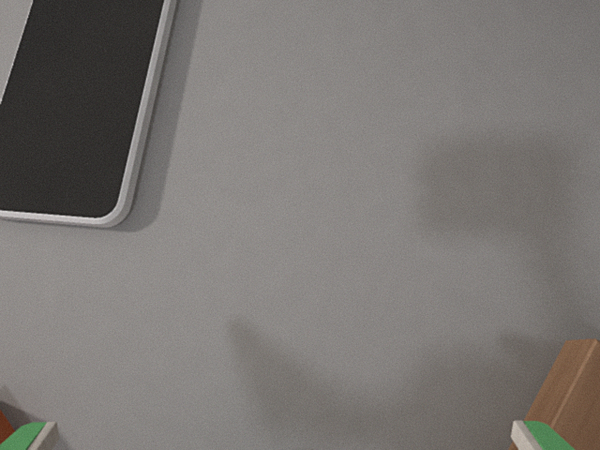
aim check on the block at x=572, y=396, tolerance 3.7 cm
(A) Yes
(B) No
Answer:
(B)
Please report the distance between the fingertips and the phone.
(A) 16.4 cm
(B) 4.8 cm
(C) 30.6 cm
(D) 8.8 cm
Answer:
(A)
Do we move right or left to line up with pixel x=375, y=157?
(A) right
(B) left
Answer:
(A)
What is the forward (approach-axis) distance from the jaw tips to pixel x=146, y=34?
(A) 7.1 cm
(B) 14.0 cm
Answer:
(B)
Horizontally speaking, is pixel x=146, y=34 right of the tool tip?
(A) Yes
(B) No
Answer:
(B)
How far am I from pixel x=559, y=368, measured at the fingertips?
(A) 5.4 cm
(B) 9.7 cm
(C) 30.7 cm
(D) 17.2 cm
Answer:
(B)
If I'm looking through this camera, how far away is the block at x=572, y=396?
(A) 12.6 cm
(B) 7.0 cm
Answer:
(A)
